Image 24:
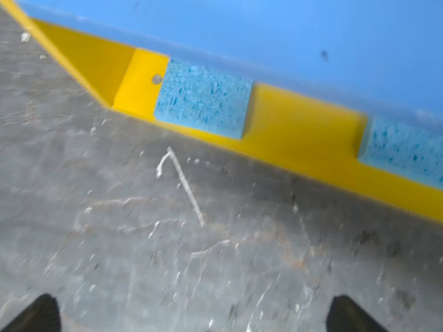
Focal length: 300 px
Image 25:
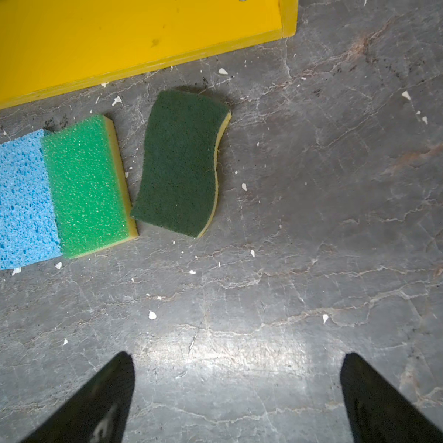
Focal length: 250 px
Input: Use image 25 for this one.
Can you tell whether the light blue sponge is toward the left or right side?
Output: left
